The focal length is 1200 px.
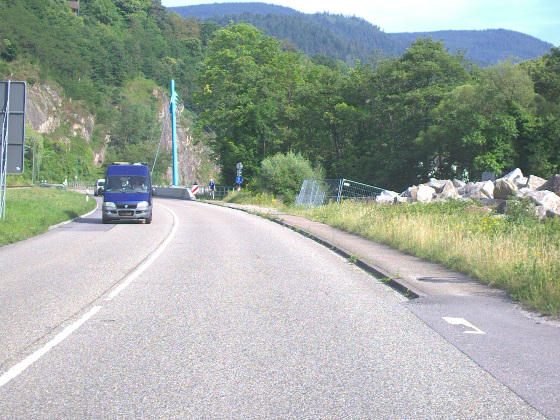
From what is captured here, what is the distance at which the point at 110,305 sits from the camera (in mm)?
15843

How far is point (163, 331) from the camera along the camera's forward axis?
13.0 meters

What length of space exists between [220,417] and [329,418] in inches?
29.0

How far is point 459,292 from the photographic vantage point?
1696 cm

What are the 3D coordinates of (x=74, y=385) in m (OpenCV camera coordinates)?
(-1.62, 1.37, 9.44)

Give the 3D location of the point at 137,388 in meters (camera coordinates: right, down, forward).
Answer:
(-1.11, 1.38, 9.34)

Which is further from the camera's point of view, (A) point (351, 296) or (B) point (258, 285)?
(B) point (258, 285)

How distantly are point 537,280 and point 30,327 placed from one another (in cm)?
674

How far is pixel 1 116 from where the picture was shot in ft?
130

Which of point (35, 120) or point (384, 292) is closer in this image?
point (384, 292)

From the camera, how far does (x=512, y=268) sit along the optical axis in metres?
17.7

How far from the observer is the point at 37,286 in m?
18.7

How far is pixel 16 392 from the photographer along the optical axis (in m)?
9.13

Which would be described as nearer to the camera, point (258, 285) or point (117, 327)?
point (117, 327)

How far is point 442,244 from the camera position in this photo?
928 inches

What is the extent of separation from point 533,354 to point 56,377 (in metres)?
4.56

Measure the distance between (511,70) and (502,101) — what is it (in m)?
5.39

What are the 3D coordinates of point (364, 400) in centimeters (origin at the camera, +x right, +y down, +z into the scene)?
(62, 140, 886)

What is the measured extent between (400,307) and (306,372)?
18.5ft

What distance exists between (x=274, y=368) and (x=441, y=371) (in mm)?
1430

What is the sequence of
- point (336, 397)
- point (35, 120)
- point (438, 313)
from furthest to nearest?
point (35, 120) → point (438, 313) → point (336, 397)

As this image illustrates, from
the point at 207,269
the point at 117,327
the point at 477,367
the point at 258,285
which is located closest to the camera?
the point at 477,367

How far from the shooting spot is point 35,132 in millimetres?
39545
